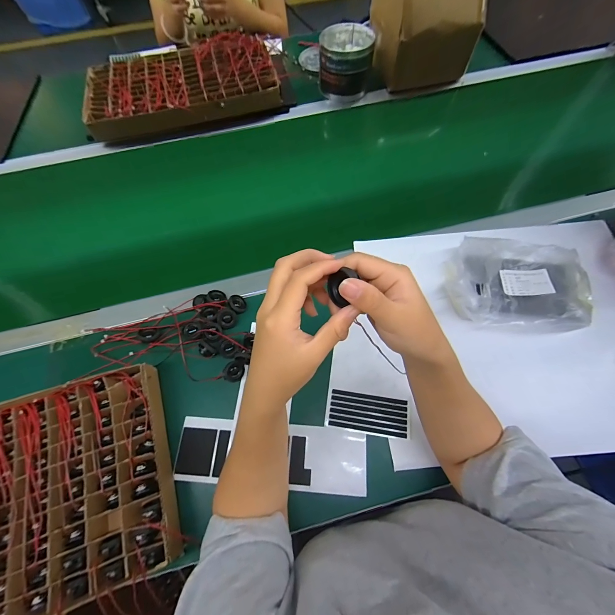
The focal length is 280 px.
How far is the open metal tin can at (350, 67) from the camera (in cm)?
69.5
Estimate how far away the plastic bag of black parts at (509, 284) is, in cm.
45.6
